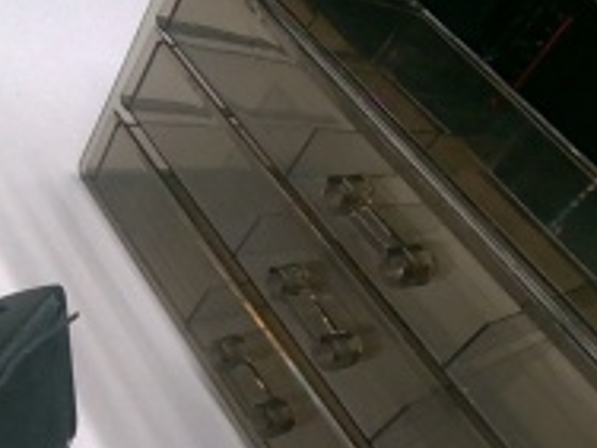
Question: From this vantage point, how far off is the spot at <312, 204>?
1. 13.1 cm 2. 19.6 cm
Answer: 2. 19.6 cm

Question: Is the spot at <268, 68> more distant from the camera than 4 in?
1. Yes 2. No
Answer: 1. Yes

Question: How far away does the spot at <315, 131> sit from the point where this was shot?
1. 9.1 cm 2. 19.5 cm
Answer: 2. 19.5 cm

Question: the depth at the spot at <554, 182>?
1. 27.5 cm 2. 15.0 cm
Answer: 1. 27.5 cm

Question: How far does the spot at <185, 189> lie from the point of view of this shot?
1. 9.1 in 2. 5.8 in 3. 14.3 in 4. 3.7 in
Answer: 1. 9.1 in

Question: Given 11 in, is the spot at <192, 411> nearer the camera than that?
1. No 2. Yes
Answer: 2. Yes

